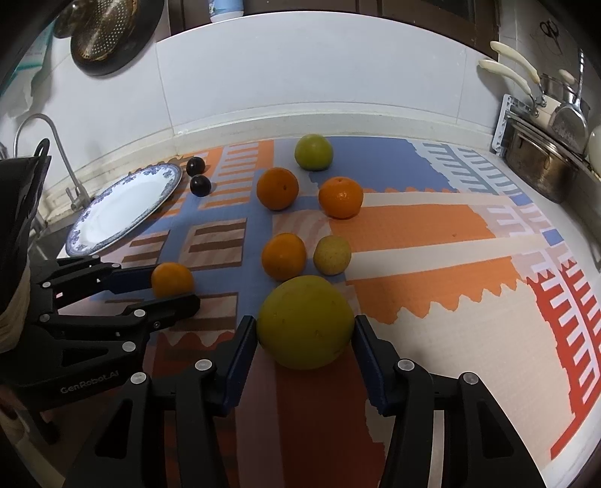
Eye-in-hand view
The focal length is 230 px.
Query: how far is the spot at (389, 71) from the spot at (115, 252) in real life
Result: 0.503 metres
Query: Where along the depth axis is the spot at (476, 215), counting from the camera?
Result: 0.214 metres
Query: Would you say the spot at (279, 375) is behind the spot at (375, 118), depth-wise, from the camera's view? True or false?
Result: false
Query: How far into the scene is the spot at (230, 423), counting from the camera?
Result: 0.100 metres
Query: Is the spot at (139, 104) more in the foreground than the spot at (115, 252)? True or false?
Result: false
Query: How far does the spot at (389, 71) lie from the point of view of this shot?
Result: 0.295 metres
Query: What distance separates the spot at (139, 104) from the spot at (375, 118)?
Result: 0.447 metres
